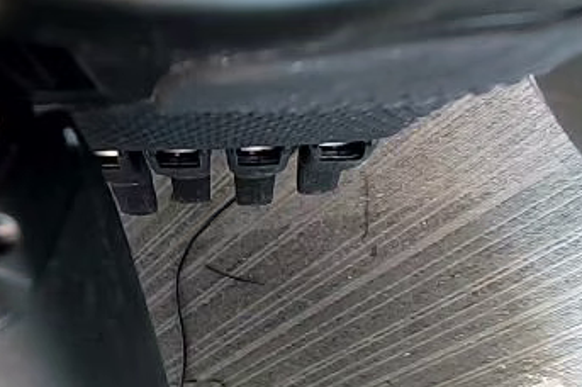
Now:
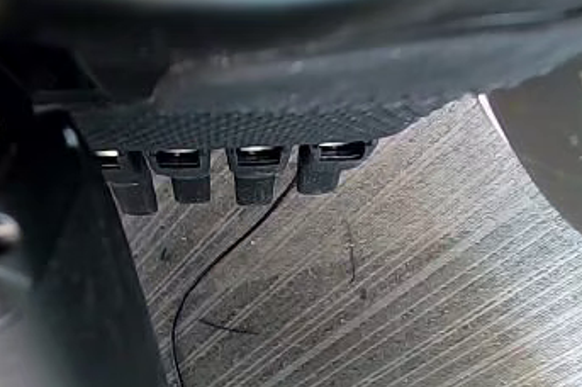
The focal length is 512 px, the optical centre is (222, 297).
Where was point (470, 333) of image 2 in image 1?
[479, 300]
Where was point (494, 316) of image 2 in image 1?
[506, 284]
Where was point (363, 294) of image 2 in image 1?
[374, 251]
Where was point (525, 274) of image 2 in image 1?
[543, 242]
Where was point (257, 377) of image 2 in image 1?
[258, 327]
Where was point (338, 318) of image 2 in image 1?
[346, 274]
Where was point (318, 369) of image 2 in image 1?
[320, 324]
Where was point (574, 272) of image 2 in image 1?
out of view
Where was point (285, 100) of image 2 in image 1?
on the gripper
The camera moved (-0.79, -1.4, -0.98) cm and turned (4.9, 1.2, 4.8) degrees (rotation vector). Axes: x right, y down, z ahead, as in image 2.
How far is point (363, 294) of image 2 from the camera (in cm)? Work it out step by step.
In image 1: (374, 251)
Lens distortion: small
With the camera's turn undone = (374, 251) rotated by (-4.9, -1.2, -4.8) degrees = (359, 283)
Shift in y = 283 - 294 = -11 px
Pixels from centre = 283 - 297 = -14 px
Depth = (focal length * move down - pixels from centre * move ahead) / shift = (512 * (-1.4) - (-14) * (-0.98)) / (-11) = (-716.8 - 13.72) / (-11) = -730.52 / (-11) = 66.4 cm
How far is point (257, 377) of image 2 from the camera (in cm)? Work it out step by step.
In image 1: (258, 327)
Lens distortion: small
With the camera's turn undone = (258, 327) rotated by (-4.9, -1.2, -4.8) degrees = (252, 368)
Shift in y = 368 - 377 = -9 px, too small to triangulate
Depth by eye ~ 76.1 cm
